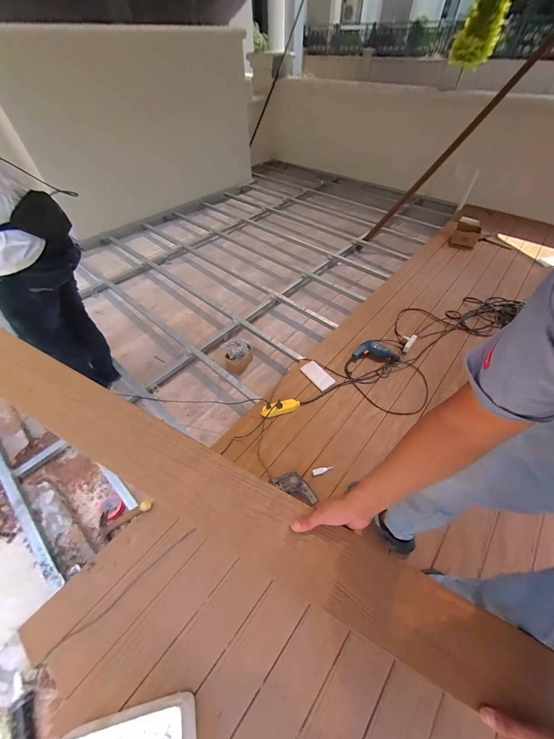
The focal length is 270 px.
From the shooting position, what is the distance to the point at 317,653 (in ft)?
2.881

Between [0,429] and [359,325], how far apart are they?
6.867 feet

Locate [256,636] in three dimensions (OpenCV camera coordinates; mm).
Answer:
(-70, 902, 897)

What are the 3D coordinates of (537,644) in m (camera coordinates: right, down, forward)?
(0.456, 0.480, 0.464)

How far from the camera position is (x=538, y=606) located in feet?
1.518

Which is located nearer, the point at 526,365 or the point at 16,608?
the point at 526,365

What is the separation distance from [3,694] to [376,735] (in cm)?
119.2

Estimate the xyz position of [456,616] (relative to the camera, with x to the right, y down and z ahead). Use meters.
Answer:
(0.317, 0.435, 0.468)

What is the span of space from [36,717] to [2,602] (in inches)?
15.55

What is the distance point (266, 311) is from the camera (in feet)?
6.954

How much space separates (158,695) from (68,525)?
0.714 metres

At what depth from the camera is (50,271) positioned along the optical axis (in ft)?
3.279

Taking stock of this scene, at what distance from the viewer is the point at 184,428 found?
1451mm

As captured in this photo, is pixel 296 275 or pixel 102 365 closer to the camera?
pixel 102 365

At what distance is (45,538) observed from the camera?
42.93 inches

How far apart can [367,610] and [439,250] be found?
263.9 centimetres

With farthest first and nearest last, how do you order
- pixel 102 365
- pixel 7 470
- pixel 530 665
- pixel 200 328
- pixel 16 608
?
pixel 200 328 → pixel 102 365 → pixel 7 470 → pixel 16 608 → pixel 530 665

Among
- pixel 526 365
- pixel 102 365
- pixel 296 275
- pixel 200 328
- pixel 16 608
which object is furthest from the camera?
pixel 296 275

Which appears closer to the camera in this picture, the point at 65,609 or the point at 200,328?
the point at 65,609

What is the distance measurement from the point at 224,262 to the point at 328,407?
1.851 m

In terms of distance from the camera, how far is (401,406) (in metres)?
1.378

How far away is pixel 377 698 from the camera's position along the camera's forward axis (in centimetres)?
81.6

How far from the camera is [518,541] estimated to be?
0.949m
